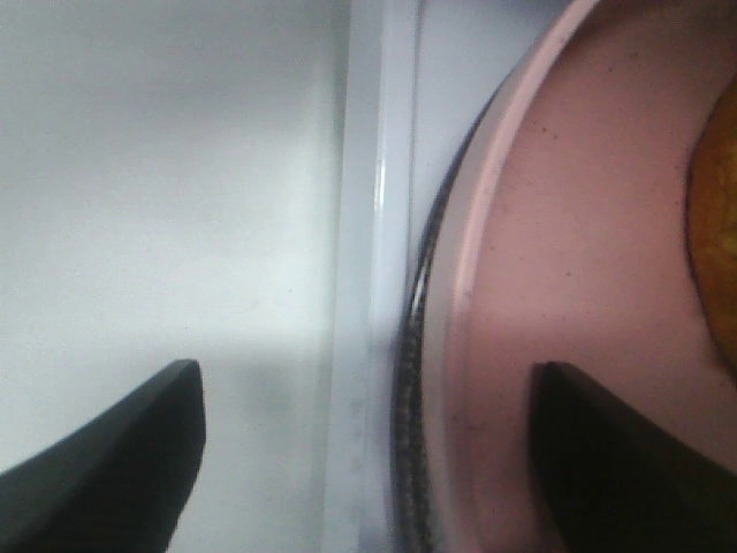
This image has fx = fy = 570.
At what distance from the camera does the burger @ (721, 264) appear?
About 12.6 centimeters

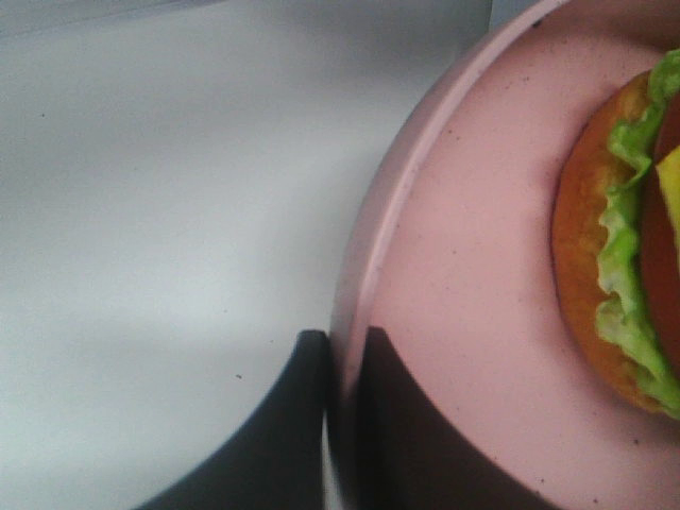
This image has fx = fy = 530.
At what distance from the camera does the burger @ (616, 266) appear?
About 12.4 centimeters

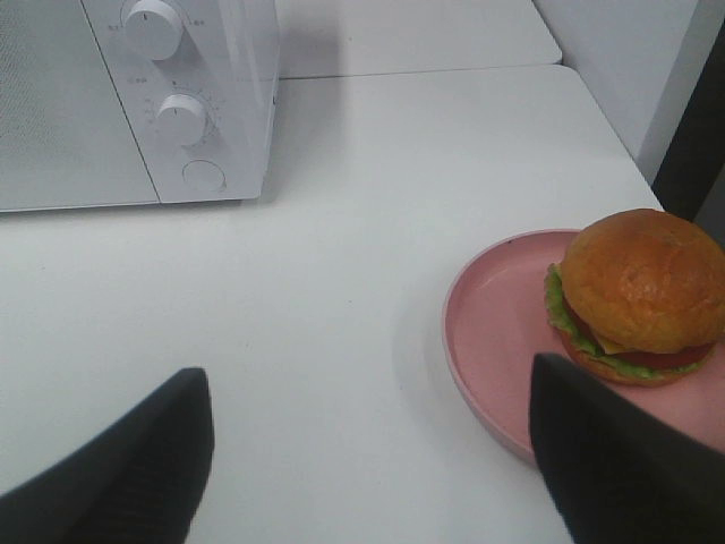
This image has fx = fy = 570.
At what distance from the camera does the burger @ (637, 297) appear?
About 31.3 centimeters

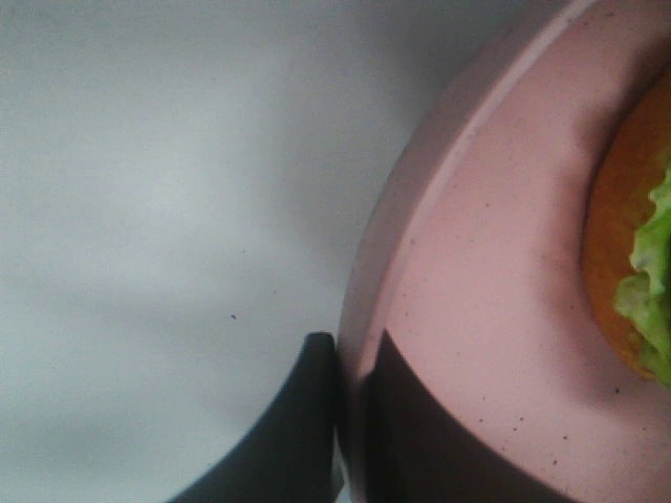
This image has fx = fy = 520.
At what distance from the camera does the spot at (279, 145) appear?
About 20.5 centimeters

